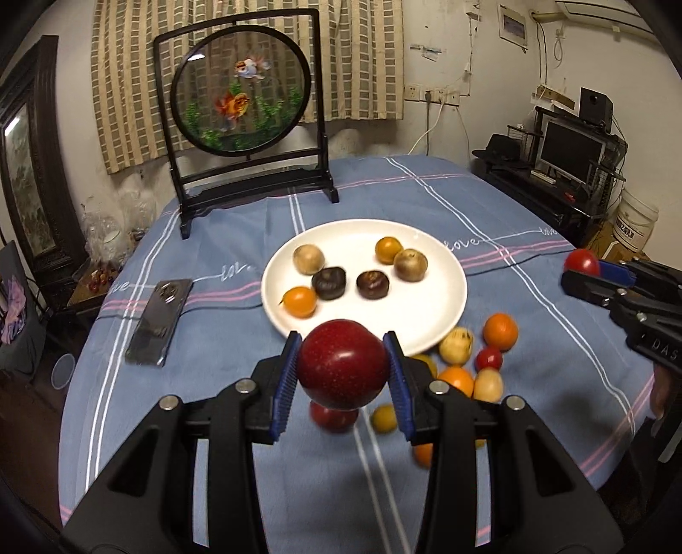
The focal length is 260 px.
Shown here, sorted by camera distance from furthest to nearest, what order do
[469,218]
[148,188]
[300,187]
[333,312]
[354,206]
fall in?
[148,188] → [300,187] → [354,206] → [469,218] → [333,312]

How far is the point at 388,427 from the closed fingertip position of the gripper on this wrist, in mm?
123

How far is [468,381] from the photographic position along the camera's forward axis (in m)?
0.201

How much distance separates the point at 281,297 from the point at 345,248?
13.4 cm

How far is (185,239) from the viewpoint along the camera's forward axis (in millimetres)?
471

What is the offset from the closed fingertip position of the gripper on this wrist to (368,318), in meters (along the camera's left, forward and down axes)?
(-0.032, 0.170, 0.022)

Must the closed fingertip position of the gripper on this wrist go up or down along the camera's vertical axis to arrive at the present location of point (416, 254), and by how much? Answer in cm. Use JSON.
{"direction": "up", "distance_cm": 5.5}

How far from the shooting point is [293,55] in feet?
1.305

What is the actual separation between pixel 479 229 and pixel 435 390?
448 mm

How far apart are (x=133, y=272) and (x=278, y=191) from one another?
0.389 metres

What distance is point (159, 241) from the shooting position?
452 mm

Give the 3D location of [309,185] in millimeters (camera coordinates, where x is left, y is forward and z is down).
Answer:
(80, 643, -216)

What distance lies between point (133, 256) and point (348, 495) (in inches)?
20.97

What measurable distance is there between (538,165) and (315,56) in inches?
61.85

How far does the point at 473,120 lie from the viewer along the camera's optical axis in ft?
3.848

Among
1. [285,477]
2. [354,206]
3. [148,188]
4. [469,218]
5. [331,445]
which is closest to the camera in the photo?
[285,477]

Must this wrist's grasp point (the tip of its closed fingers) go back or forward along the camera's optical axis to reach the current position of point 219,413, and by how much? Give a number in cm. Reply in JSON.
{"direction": "back", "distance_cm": 6.9}

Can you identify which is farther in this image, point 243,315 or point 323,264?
point 323,264

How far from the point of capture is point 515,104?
1110 millimetres

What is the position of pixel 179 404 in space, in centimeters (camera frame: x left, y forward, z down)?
(5.0, 6.2, 4.2)

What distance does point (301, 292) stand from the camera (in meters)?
0.293

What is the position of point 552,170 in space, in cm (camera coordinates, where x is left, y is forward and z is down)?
(-131.0, 113.8, -62.0)

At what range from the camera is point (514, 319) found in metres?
0.284

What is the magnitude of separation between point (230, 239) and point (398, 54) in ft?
3.416

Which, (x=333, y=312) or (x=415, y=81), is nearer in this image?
(x=333, y=312)

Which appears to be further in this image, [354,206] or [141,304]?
[354,206]

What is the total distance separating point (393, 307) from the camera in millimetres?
313
